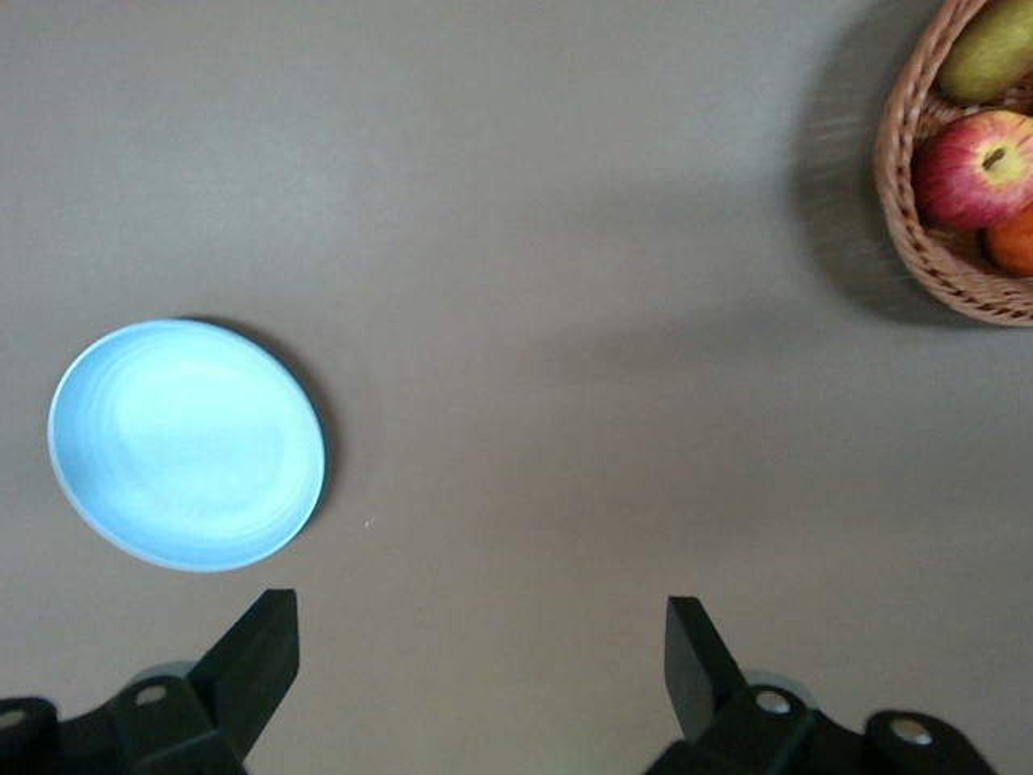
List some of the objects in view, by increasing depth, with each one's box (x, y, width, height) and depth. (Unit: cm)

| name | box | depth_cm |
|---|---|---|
| green pear | [936, 0, 97, 105] | 37.1 |
| red apple | [912, 110, 121, 119] | 38.4 |
| brown wicker basket | [875, 0, 158, 326] | 42.8 |
| light blue plate | [48, 320, 276, 252] | 47.9 |

